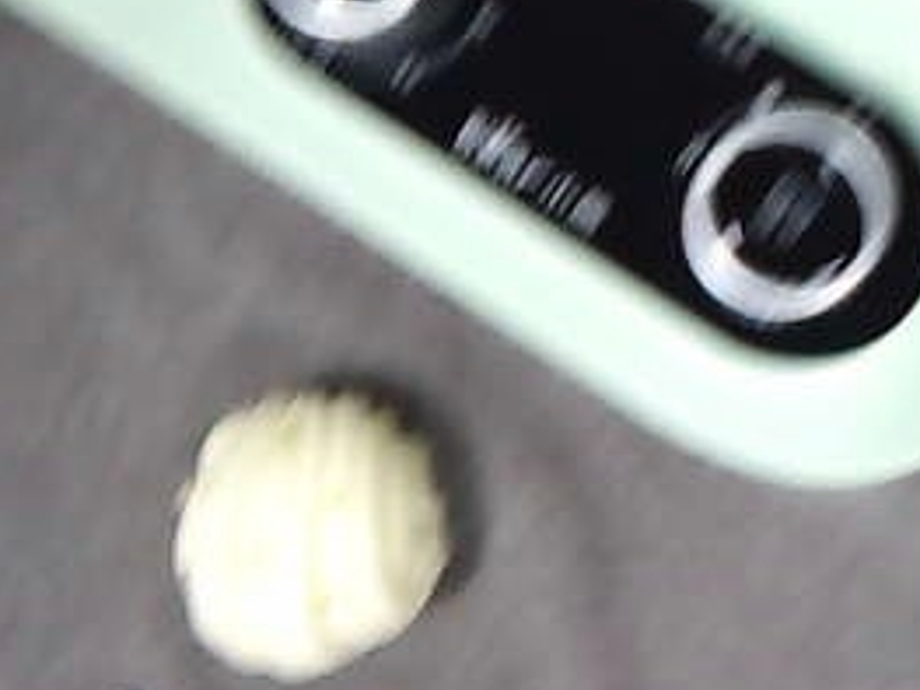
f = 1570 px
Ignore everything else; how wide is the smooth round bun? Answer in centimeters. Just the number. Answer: 5.3
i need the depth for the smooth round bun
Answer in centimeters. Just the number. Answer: 30.5
